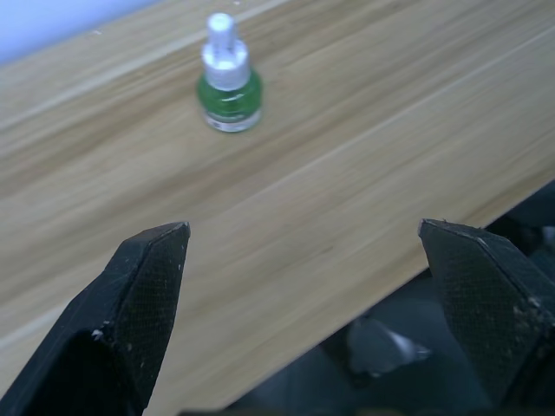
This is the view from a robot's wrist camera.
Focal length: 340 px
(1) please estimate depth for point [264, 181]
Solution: 9 in
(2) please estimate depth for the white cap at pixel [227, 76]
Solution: 8 in
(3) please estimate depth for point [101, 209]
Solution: 9 in
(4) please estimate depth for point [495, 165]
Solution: 10 in
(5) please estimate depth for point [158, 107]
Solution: 10 in
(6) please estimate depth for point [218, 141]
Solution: 10 in
